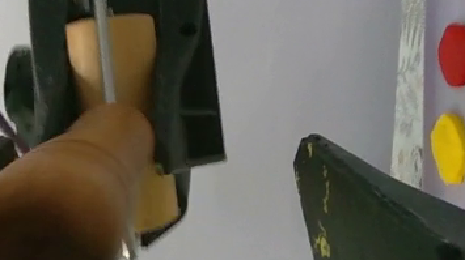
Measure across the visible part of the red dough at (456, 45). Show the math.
Actual span ≈ 5.5 cm
Opposite edges: (456, 24), (456, 86)
Span in the image = 86 - 24 = 62 px
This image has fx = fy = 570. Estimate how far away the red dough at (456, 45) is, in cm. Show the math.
Distance = focal length * actual span / span in the image = 570 * 5.5 / 62 = 50.6 cm
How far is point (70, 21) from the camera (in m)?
0.276
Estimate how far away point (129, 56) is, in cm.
24.0
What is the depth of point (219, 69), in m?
0.808
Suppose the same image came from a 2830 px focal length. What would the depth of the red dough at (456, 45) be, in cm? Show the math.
Distance = focal length * actual span / span in the image = 2830 * 5.5 / 62 = 251.0 cm
